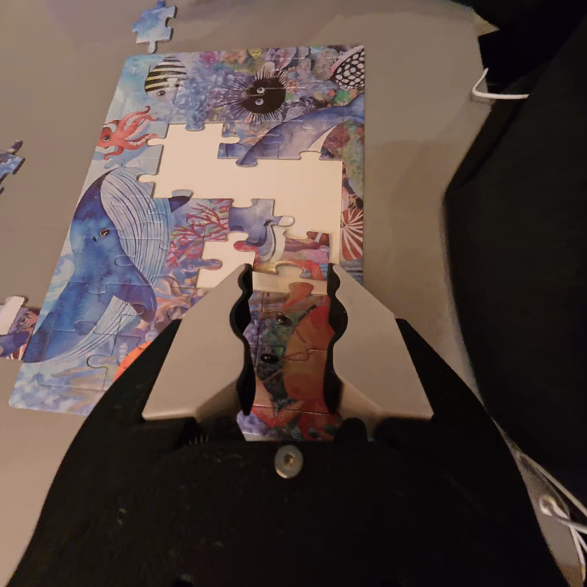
How big is the depth gap between the spot at (365, 305) and the spot at (507, 541)? 59 millimetres.
How far off is the spot at (556, 419) from whoever took this picture? 104 millimetres.
What's the length of the vector from the spot at (575, 283) to the spot at (90, 325)? 266 millimetres.
Distance of the spot at (90, 325) from camera < 370 millimetres? True or false? True.
I want to know how far the spot at (507, 541) is from the spot at (470, 339). 114 millimetres.
